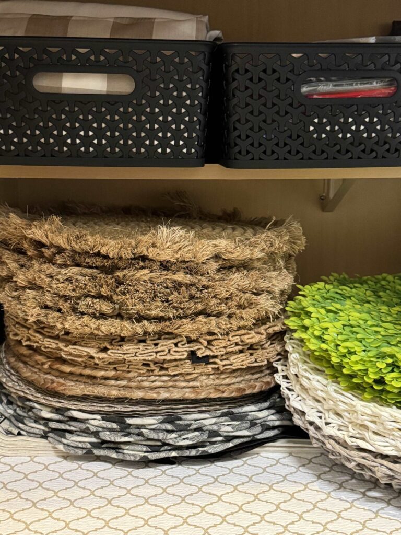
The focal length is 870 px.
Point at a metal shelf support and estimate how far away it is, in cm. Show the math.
Pixel: (334, 193)
Endpoints: (321, 209), (346, 178)
Size in pixels = sqrt((346 - 321)**2 + (209 - 178)**2) = 40 px
Physical size ~ 6.0 cm
Distance from the camera = focal length * physical size / size in pixels = 870 * 6.0 / 40 = 130.5 cm
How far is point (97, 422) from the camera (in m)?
1.086
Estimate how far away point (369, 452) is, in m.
1.007
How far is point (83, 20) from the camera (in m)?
1.057
